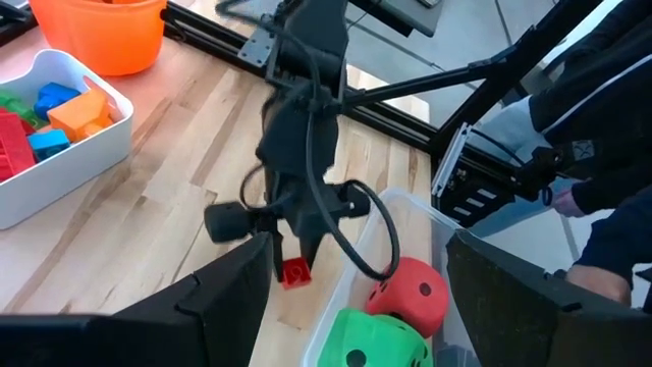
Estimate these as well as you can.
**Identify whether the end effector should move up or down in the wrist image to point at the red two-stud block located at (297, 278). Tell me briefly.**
Direction: down.

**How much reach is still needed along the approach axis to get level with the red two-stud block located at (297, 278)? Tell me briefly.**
The red two-stud block located at (297, 278): 239 mm.

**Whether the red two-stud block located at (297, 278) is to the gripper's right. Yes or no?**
No.

